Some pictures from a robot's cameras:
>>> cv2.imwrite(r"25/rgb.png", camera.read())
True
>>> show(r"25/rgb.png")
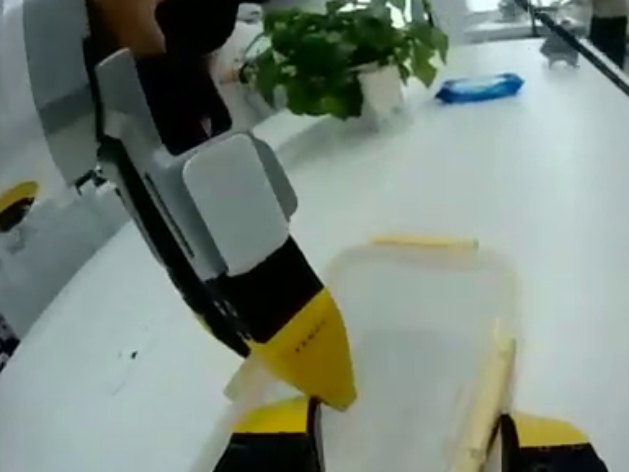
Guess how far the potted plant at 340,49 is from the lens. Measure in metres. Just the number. 0.518
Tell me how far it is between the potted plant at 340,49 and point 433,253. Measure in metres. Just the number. 0.407
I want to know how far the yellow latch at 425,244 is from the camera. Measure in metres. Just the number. 0.292
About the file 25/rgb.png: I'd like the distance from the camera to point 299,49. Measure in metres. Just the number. 0.538
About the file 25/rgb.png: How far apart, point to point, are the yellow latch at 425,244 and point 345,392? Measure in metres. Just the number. 0.207
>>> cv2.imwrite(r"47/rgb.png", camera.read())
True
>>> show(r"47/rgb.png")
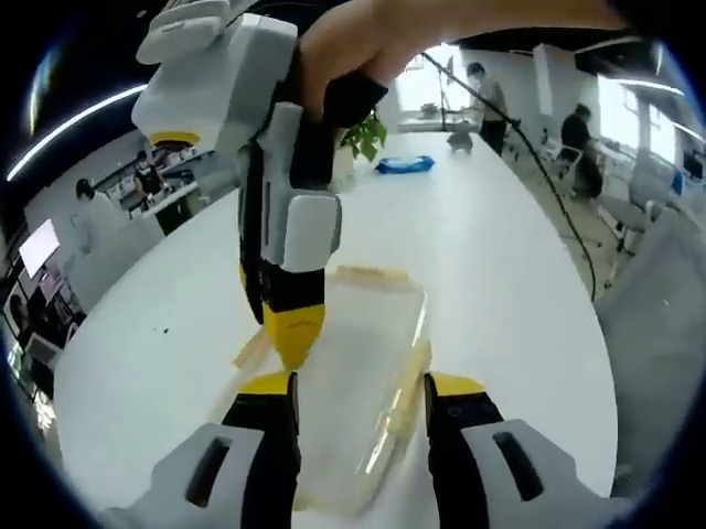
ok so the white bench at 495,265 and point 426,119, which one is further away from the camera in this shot point 426,119
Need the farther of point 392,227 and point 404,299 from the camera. point 392,227
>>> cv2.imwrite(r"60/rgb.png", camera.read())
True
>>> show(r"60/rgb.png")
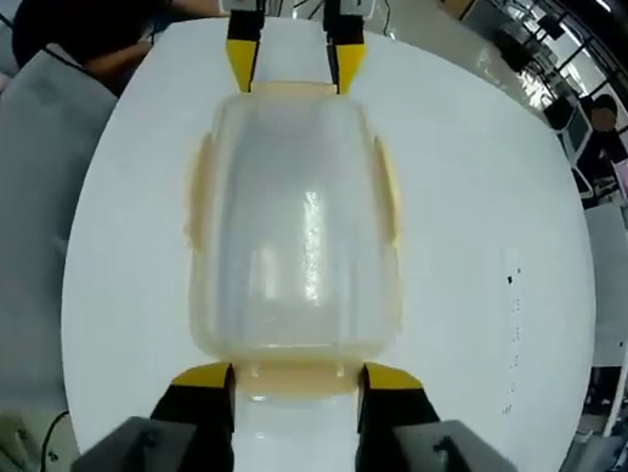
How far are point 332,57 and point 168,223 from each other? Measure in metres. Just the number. 0.211
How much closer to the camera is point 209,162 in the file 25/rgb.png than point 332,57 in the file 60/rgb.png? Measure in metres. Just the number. 0.076
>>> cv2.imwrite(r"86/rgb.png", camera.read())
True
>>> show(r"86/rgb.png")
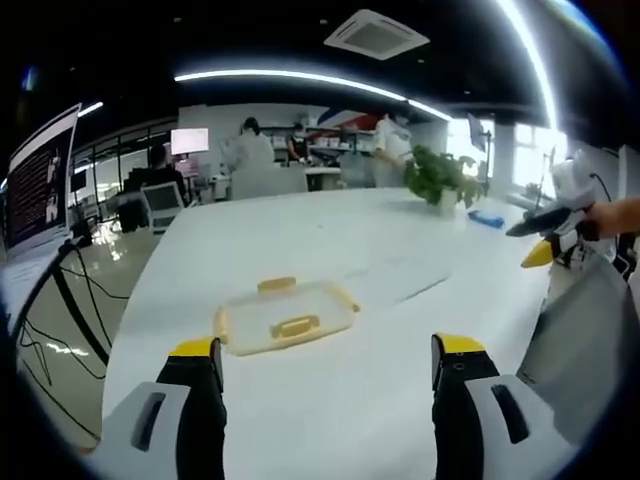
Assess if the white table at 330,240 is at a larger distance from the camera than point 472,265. Yes
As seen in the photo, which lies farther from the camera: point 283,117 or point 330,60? point 283,117
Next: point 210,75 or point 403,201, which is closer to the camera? point 403,201
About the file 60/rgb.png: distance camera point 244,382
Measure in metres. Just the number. 0.104
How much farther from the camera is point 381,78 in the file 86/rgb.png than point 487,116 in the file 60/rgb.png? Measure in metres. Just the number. 2.838
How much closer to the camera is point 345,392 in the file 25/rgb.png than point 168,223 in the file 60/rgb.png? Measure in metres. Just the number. 0.116
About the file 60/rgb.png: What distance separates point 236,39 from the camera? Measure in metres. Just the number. 0.128
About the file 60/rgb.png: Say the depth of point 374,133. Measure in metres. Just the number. 0.308
